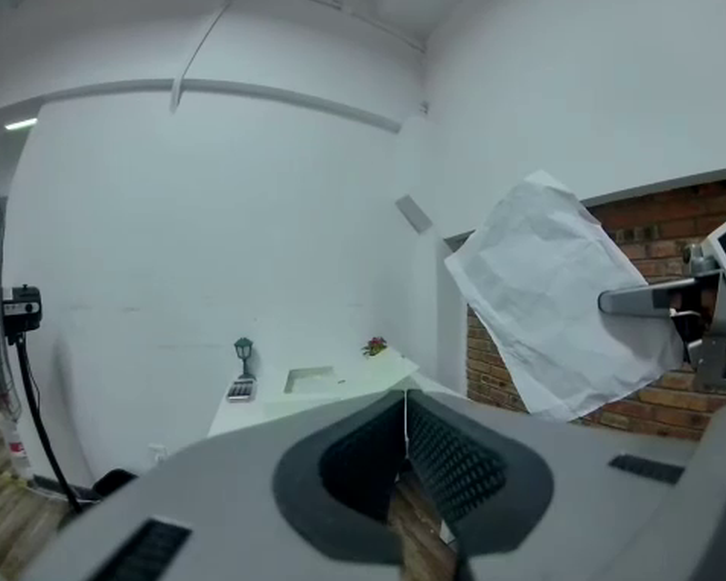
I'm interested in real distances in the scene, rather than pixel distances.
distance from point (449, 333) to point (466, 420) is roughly 1.186 m
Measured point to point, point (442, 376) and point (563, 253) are 1.072 m apart.
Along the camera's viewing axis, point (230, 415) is 0.659 m out.
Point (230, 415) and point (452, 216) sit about 1.250 m from each other.
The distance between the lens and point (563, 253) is 0.214 m.
